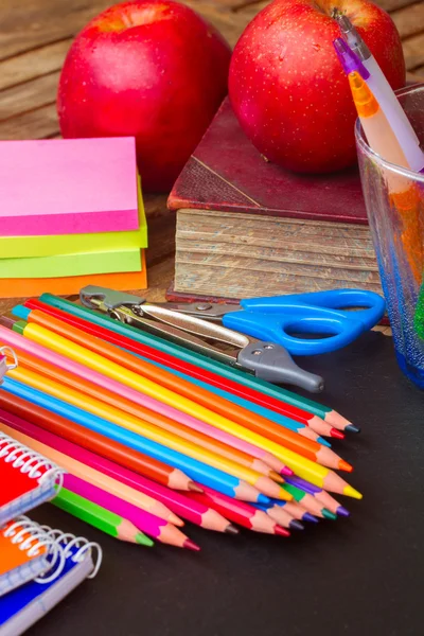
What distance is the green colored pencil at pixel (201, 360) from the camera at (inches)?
25.3 in

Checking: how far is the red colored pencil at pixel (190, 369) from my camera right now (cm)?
63.1 cm

